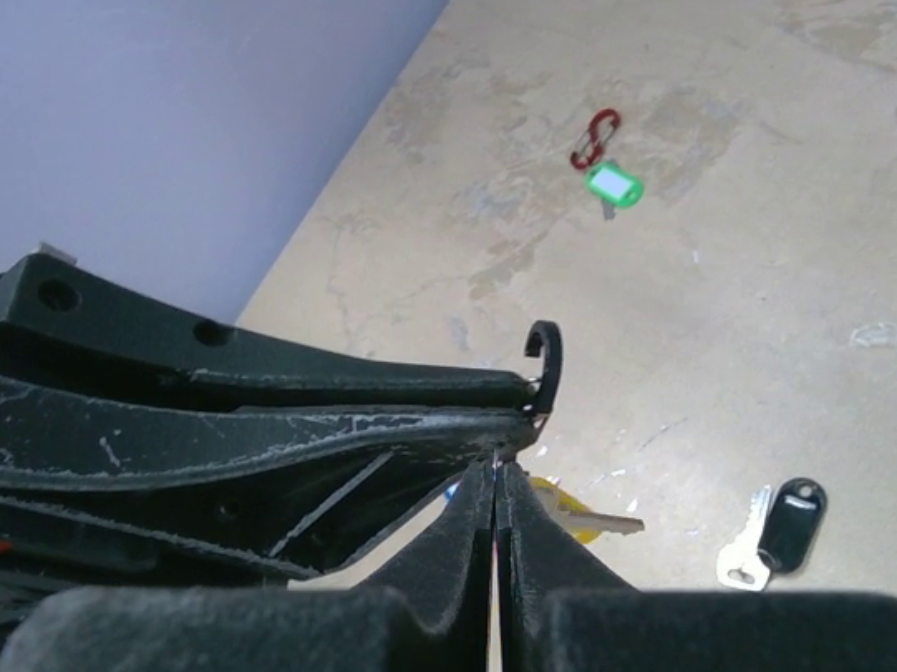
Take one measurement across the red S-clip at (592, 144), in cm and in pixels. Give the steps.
True span: about 5.4 cm
Edge pixels: (578, 170), (612, 109)
Span in the image = sqrt((612 - 578)^2 + (170 - 109)^2) = 70 px
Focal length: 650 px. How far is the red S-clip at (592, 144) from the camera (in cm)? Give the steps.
Distance from the camera = focal length * true span / span in the image = 650 * 5.4 / 70 = 50.1 cm
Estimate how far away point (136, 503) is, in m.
0.148
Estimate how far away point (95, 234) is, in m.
0.591
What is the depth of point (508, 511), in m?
0.111
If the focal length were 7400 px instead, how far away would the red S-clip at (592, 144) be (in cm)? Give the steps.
Distance from the camera = focal length * true span / span in the image = 7400 * 5.4 / 70 = 570.9 cm
